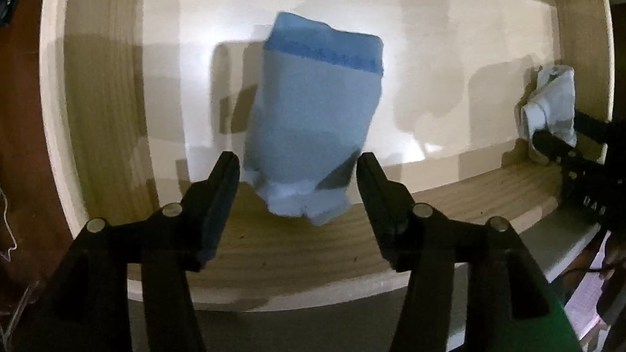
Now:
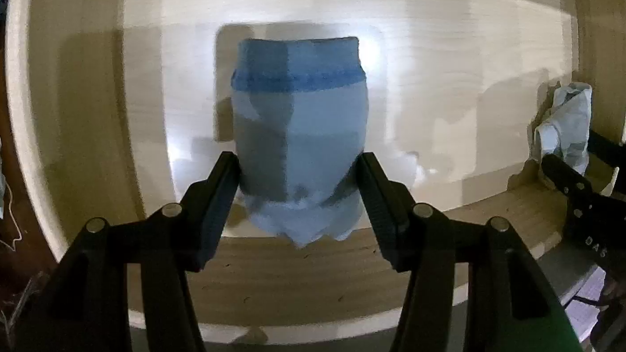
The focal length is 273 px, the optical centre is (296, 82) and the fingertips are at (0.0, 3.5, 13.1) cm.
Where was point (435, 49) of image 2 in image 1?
[426, 39]
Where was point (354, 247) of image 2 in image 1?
[359, 216]
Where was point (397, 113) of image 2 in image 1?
[394, 97]
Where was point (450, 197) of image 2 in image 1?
[448, 172]
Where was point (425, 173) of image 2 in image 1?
[423, 149]
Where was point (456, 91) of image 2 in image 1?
[448, 76]
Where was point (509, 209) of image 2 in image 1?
[504, 181]
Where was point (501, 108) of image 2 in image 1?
[490, 90]
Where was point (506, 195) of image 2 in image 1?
[500, 171]
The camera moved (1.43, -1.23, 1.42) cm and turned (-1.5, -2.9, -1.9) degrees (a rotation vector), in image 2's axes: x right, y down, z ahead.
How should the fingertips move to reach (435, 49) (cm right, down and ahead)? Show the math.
Same point in image 1: (426, 39)
Lens distortion: too large to triangulate
Depth ≈ 14.8 cm
Right of the camera ≈ 8.3 cm
Down from the camera ≈ -2.0 cm
Offset = (right, down, depth) − fingertips = (8.3, -2.0, 14.8) − (0.0, 3.5, 13.1) = (8.3, -5.5, 1.7) cm
Is that point where the fingertips would close? no
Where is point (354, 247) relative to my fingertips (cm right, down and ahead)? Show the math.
Same point in image 1: (359, 216)
Lens distortion: too large to triangulate
Depth ≈ 14.0 cm
Right of the camera ≈ 3.5 cm
Down from the camera ≈ 10.0 cm
Offset = (right, down, depth) − fingertips = (3.5, 10.0, 14.0) − (0.0, 3.5, 13.1) = (3.5, 6.5, 0.9) cm
Is that point where the fingertips would close? no
